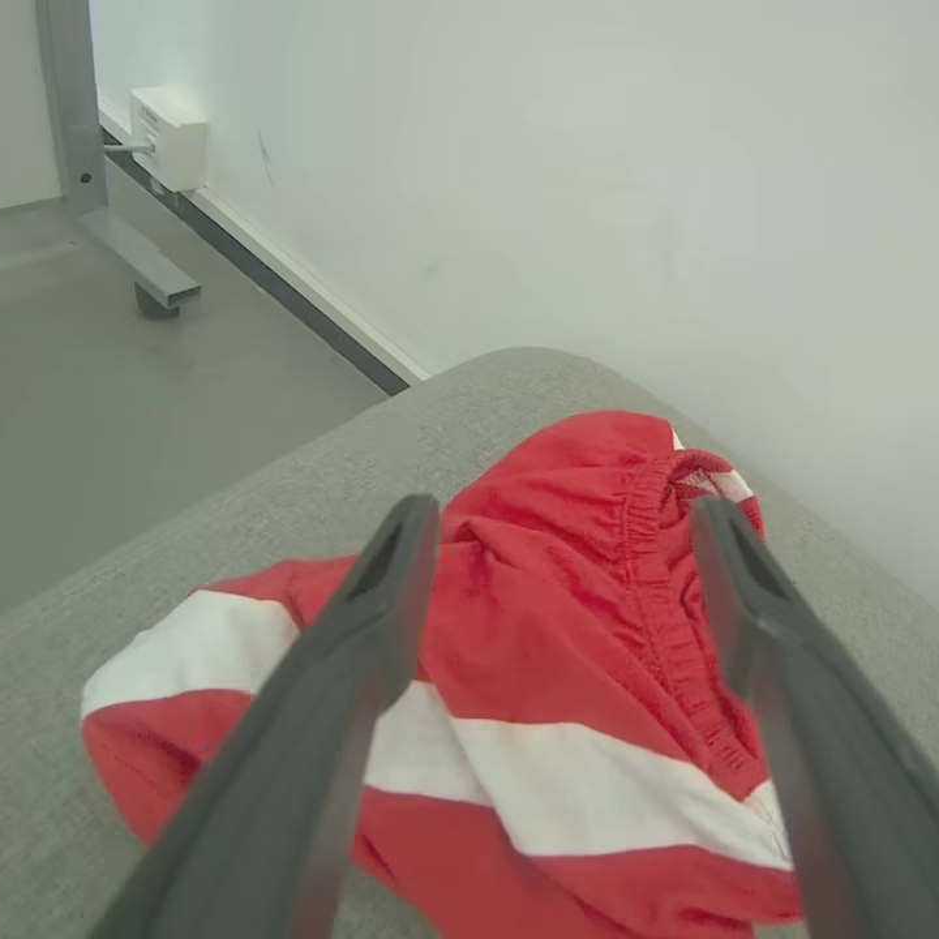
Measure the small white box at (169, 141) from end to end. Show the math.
True size ~ 11.1 cm
Opposite edges: (169, 88), (169, 188)
Apparent size = 188 - 88 = 100 px
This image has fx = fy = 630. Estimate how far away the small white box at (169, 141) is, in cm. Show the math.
Distance from the camera = focal length * true size / apparent size = 630 * 11.1 / 100 = 69.9 cm
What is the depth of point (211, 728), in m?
0.168
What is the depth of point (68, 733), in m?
0.182
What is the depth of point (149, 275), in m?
0.652
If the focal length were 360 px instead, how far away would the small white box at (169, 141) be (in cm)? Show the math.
Distance from the camera = focal length * true size / apparent size = 360 * 11.1 / 100 = 40.0 cm
